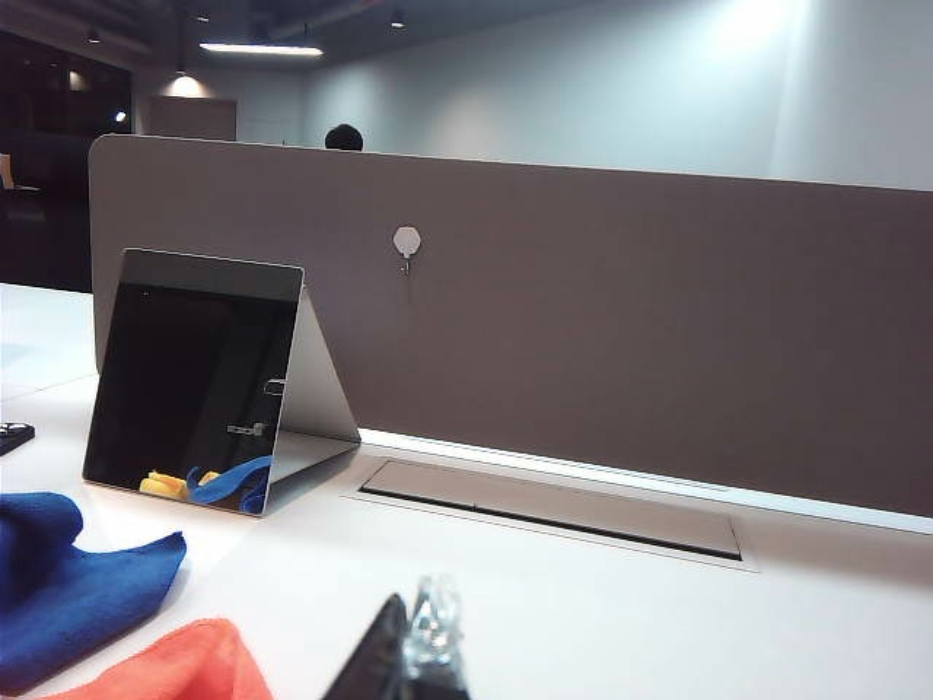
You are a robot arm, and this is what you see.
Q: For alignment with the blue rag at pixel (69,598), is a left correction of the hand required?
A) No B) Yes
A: B) Yes
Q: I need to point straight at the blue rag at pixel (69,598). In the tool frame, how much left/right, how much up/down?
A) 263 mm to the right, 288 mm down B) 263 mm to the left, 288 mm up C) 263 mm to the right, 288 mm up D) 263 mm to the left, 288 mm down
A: D) 263 mm to the left, 288 mm down
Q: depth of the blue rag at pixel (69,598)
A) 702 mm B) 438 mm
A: B) 438 mm
